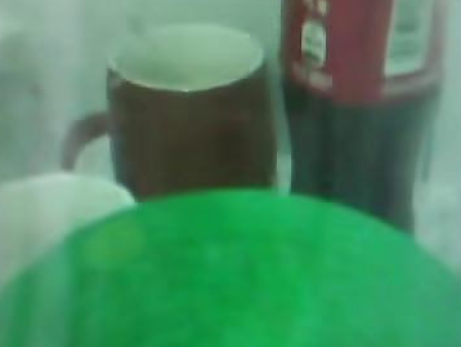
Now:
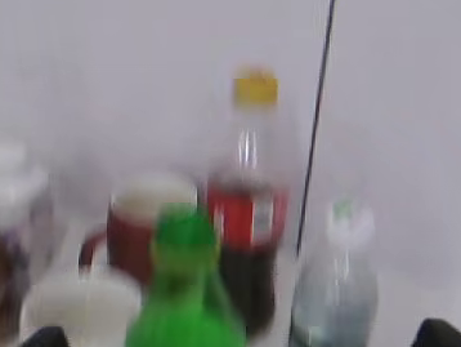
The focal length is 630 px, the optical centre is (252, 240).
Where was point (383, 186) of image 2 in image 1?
out of view
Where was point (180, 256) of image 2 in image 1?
out of view
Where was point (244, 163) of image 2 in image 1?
out of view
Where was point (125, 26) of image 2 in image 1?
out of view
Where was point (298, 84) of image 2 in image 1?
out of view
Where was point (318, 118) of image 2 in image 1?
out of view
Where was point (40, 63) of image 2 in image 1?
out of view
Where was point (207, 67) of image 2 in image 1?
out of view
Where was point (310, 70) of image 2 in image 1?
out of view
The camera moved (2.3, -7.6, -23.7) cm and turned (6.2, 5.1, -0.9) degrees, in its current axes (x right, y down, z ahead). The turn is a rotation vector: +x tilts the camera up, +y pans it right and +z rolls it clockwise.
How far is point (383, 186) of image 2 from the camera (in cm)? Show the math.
In image 1: out of view, so can't triangulate
Depth ≈ 59.4 cm
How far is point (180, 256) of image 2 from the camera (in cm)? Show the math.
In image 1: out of view, so can't triangulate
Depth ≈ 31.7 cm
